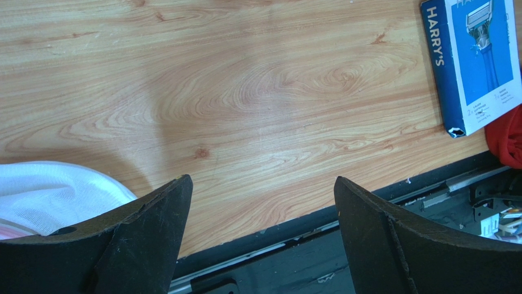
Prompt: What's the forward offset of the blue razor box at (475, 61) from the fingertips along the tool axis? A rough figure will do.
Response: 0.24 m.

Prompt: Looking at the image, is the blue razor box at (475, 61) situated on the gripper's left or right?
Response: Right.

